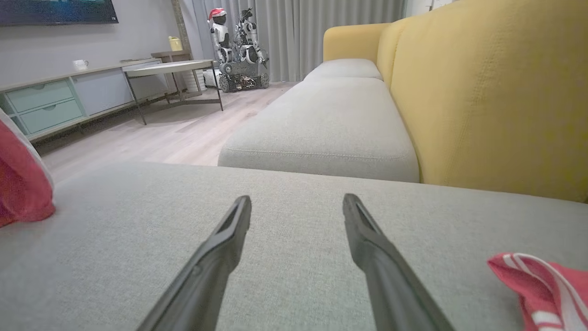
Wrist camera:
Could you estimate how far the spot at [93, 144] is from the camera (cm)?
Looks like 179.8 cm.
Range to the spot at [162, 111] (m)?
Approximately 2.553 m.
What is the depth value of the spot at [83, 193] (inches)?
Estimated at 16.4 in.
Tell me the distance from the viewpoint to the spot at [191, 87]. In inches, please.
126.0 in from the camera.
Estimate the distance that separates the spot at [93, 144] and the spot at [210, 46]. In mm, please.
I get 2775 mm.
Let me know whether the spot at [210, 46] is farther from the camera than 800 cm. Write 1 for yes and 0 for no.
0
